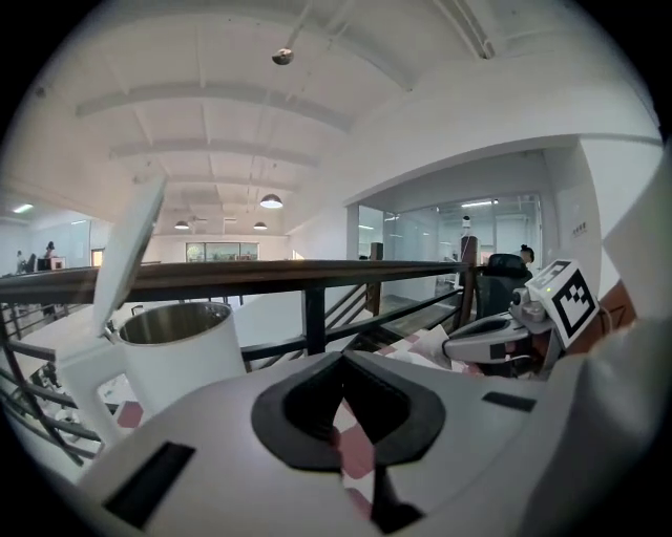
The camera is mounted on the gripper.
What's the length of the vector from the spot at pixel 408,222 to the spot at pixel 289,326?
a) 6.92 m
b) 3.82 m
b
Please report the distance between the lens and the spot at pixel 408,318.
a) 0.29 m
b) 1.25 m
c) 0.60 m
d) 2.60 m
d
The spot at pixel 315,333 from the spot at pixel 232,143, distance?
a) 9.84 m
b) 4.53 m
b
I want to know how far the spot at pixel 315,333 is from the camera.
a) 0.44 m
b) 0.70 m
a
Assess if the spot at pixel 342,283 is at a larger distance from the camera than the spot at pixel 335,173.
a) No
b) Yes
a
Need the camera-distance difference: the spot at pixel 408,222 minus the spot at pixel 289,326.
a) 2.08 m
b) 4.42 m
c) 0.98 m
d) 0.46 m
a
